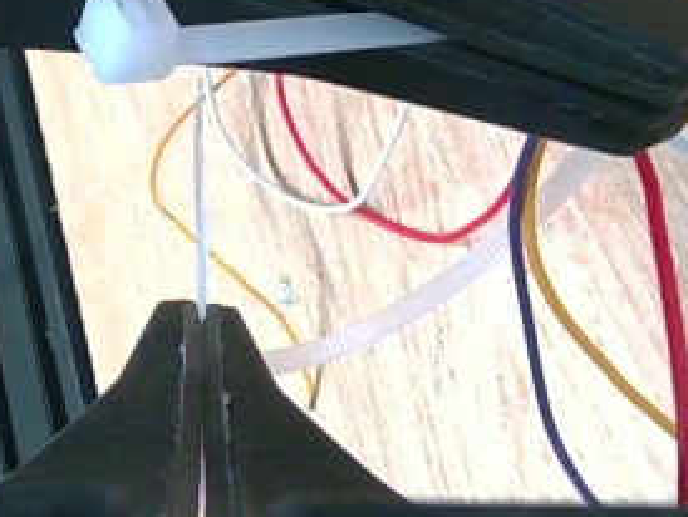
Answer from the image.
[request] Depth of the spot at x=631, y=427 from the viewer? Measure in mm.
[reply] Roughly 195 millimetres
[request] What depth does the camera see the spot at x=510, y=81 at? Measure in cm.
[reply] Roughly 10.8 centimetres
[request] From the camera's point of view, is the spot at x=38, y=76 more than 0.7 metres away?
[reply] No
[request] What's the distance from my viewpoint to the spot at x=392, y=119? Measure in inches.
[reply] Roughly 9.4 inches
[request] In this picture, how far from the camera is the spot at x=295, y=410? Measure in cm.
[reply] Roughly 10.0 centimetres
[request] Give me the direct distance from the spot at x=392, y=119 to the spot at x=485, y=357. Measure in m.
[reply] Roughly 0.061 metres
